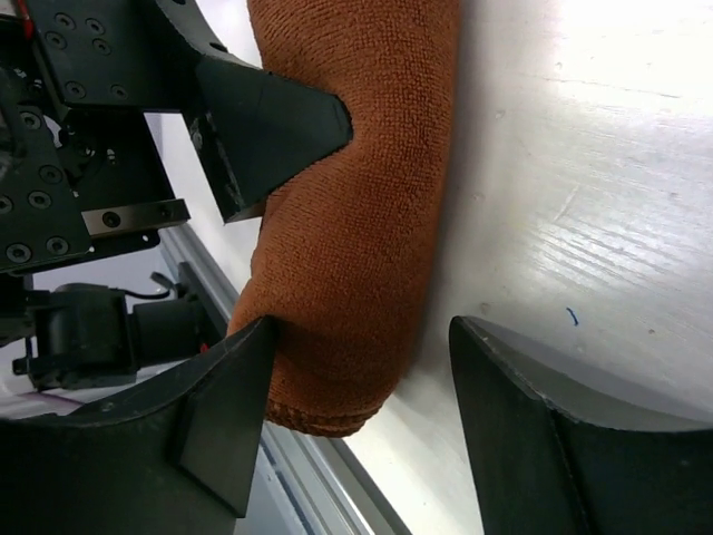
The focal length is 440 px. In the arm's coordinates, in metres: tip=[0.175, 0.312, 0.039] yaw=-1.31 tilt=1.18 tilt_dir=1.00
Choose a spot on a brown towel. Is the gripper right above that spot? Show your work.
Brown towel: at (342, 259)
Going straight down, the gripper lands at: (361, 327)
Gap right in the picture ~ 0.009 m (measured parallel to the ground, though from here the point appears left of the landing spot)
Gap up in the picture ~ 0.025 m
Picture right, in the arm's axes = (cos(yaw), sin(yaw)) = (cos(-1.31), sin(-1.31)) = (0.258, -0.966)
Picture up, in the arm's axes = (-sin(yaw), cos(yaw)) = (0.966, 0.258)
Move = gap right * picture right + gap up * picture up = 0.009 * (0.258, -0.966) + 0.025 * (0.966, 0.258) = (0.026, -0.002) m
Target = tip + move = (0.175, 0.312) + (0.026, -0.002) = (0.201, 0.310) m
Length of the move = sqrt(0.026**2 + (-0.002)**2) = 0.026 m
Lined up (within 0.02 m)? 0.026 >= 0.02, so no
